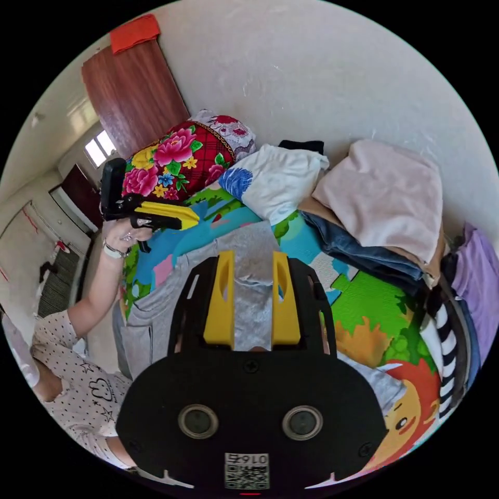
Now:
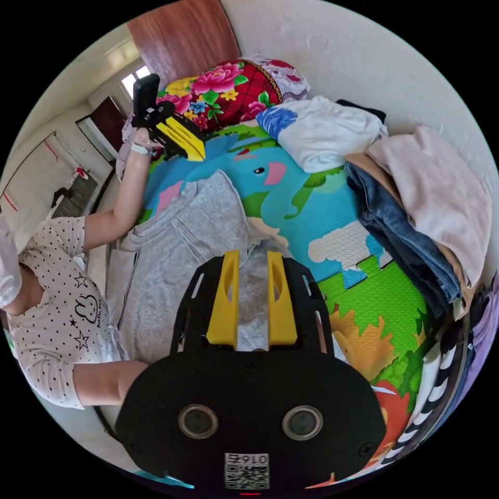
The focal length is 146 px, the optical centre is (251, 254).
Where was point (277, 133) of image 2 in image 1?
[240, 195]
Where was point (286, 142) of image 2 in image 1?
[249, 202]
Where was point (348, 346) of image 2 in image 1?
[345, 347]
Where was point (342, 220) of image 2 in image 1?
[309, 256]
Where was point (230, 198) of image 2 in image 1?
hidden
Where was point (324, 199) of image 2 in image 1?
[291, 244]
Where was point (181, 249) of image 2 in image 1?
hidden
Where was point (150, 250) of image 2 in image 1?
[163, 322]
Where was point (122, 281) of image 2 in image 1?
[142, 354]
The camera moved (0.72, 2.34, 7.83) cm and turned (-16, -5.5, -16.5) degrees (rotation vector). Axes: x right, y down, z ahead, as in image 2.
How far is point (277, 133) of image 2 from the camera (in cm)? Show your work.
Match in image 1: (240, 195)
Lens distortion: too large to triangulate
Depth ≈ 33.5 cm
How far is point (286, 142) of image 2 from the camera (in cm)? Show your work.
Match in image 1: (249, 202)
Lens distortion: too large to triangulate
Depth ≈ 31.6 cm
